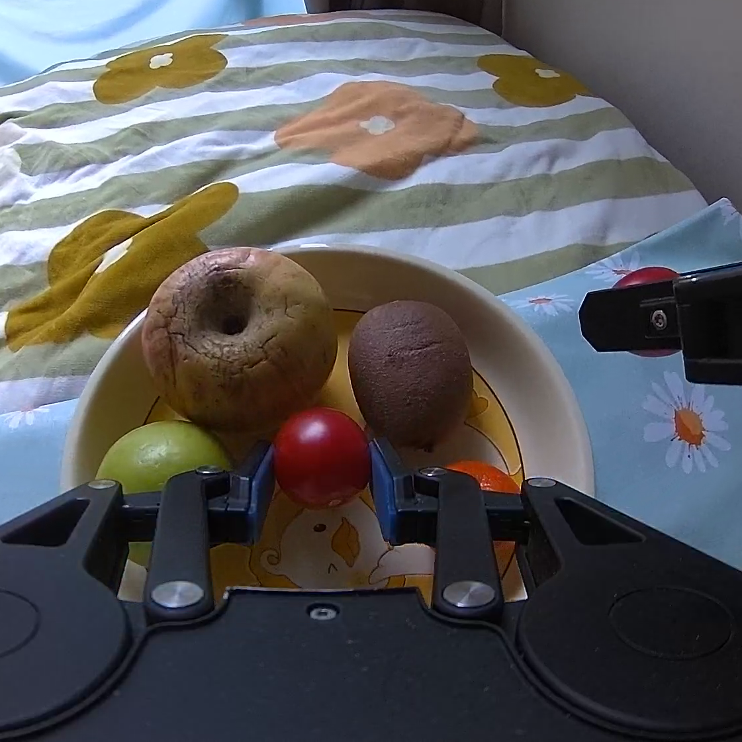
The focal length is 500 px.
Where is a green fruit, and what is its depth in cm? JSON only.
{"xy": [163, 458], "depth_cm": 14.7}
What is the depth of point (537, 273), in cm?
48.8
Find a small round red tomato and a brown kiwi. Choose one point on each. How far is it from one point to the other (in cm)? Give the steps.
Small round red tomato: pixel (322, 456), depth ≈ 13.7 cm
Brown kiwi: pixel (411, 382), depth ≈ 17.9 cm
Gap across the image ≈ 3.7 cm
Depth gap = 17.9 − 13.7 = 4.2 cm
Straight-line distance = √(gap across the image² + depth gap²) = √(3.7² + 4.2²) = 5.6 cm
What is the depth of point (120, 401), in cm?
18.9
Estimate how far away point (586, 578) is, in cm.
6.0
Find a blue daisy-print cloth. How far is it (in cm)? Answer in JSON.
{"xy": [695, 431], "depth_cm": 20.0}
